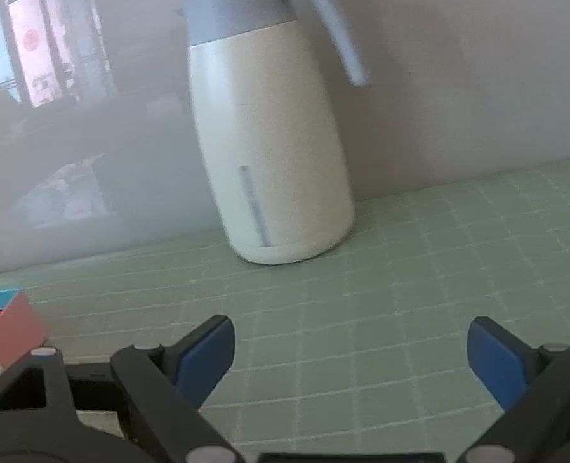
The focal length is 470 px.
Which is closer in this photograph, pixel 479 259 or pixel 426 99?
pixel 479 259

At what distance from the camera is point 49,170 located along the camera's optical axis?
1.906 ft

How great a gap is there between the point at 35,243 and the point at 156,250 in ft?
0.76

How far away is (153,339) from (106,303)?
10.5 centimetres

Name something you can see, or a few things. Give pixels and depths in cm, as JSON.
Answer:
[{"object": "jug", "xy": [268, 124], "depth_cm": 39.3}]

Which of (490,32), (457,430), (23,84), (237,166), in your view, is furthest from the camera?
(23,84)

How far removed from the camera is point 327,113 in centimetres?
41.8

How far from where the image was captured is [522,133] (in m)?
0.49

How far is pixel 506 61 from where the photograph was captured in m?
0.46

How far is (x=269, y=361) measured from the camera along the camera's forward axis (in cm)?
33.5

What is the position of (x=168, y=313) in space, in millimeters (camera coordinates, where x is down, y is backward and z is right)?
(75, -425, -108)

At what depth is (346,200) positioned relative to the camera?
0.45m

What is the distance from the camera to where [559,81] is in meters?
0.46

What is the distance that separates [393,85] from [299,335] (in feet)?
0.96

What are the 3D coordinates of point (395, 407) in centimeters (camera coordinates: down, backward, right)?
(10.6, -26.5, 6.3)

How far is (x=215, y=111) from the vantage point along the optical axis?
0.40 metres

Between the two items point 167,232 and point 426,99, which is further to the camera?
point 167,232
